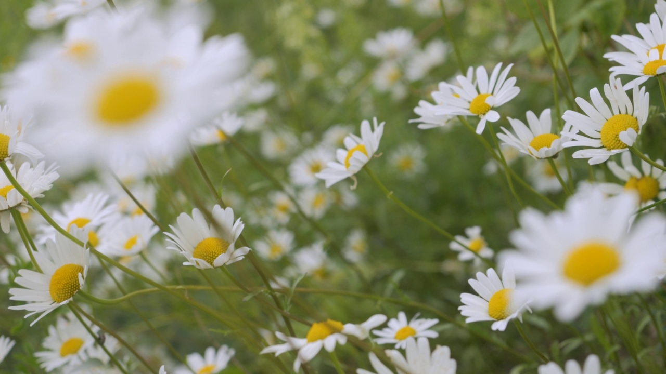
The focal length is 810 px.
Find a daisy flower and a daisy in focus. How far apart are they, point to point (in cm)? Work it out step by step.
Daisy flower: at (322, 338), depth ≈ 26.6 cm
Daisy in focus: at (606, 122), depth ≈ 27.2 cm
Gap across the image ≈ 12.0 cm
Depth gap = 27.2 - 26.6 = 0.6 cm
Total distance = sqrt(gap across the image^2 + depth gap^2) = sqrt(12.0^2 + 0.6^2) = 12.0 cm
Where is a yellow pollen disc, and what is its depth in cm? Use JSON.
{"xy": [127, 101], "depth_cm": 20.4}
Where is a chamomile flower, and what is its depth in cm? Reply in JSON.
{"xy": [53, 276], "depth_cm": 28.4}
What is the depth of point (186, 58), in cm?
20.3
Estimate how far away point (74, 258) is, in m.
0.289
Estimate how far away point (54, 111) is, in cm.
20.8
